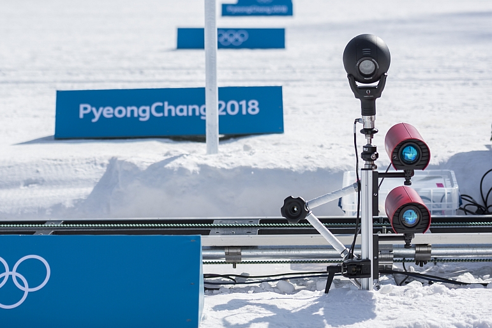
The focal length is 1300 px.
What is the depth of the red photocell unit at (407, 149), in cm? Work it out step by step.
Endpoints: (405, 122), (405, 169)
True size ≈ 28.8 cm
Size in the image = 169 − 122 = 47 px
Distance from the camera = focal length × true size ÷ size in the image = 1300 × 28.8 ÷ 47 = 796.6 cm
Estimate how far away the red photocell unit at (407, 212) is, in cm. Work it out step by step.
Endpoints: (407, 185), (407, 233)
True size ≈ 29.7 cm
Size in the image = 233 − 185 = 48 px
Distance from the camera = focal length × true size ÷ size in the image = 1300 × 29.7 ÷ 48 = 804.4 cm
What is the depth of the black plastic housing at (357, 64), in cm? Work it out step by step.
Endpoints: (367, 33), (367, 83)
True size ≈ 30.3 cm
Size in the image = 83 − 33 = 50 px
Distance from the camera = focal length × true size ÷ size in the image = 1300 × 30.3 ÷ 50 = 787.8 cm
